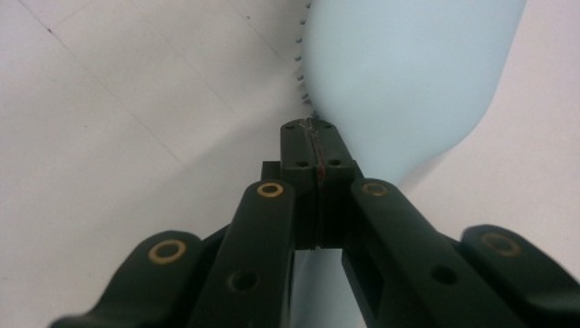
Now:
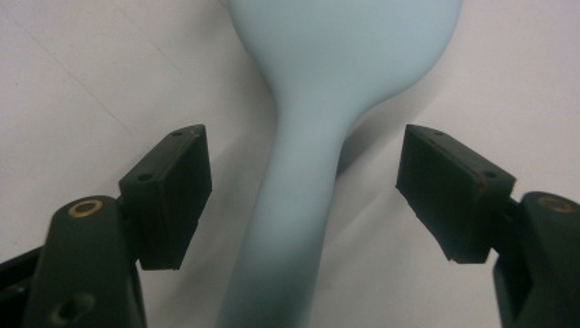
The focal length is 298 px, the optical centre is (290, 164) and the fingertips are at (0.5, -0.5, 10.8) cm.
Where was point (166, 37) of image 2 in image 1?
[223, 82]
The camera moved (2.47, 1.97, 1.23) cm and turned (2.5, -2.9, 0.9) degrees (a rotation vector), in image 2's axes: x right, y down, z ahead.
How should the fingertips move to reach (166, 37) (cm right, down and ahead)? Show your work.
Match in image 1: (223, 82)
Lens distortion: small
Corrected for the turn = (223, 82) rotated by (-2.5, 2.9, -0.9) degrees = (238, 97)
Parallax in x = 238 - 166 = 72 px
Pixels from centre = 238 - 290 = -52 px
Depth = (focal length * move right - pixels from centre * move ahead) / parallax = (298 * 2.47 - (-52) * 1.23) / 72 = (736.06 - (-63.96)) / 72 = 800.02 / 72 = 11.1 cm
Right of the camera = (x - centre x) * depth / focal length = (166 - 290) * 11.1 / 298 = -4.6 cm
Down from the camera = (y - centre y) * depth / focal length = (37 - 164) * 11.1 / 298 = -4.7 cm
From the fingertips = (right, down, depth) - fingertips = (-4.6, -4.7, 11.1) - (0.5, -0.5, 10.8) = (-5.1, -4.2, 0.3) cm
Between the fingers? no
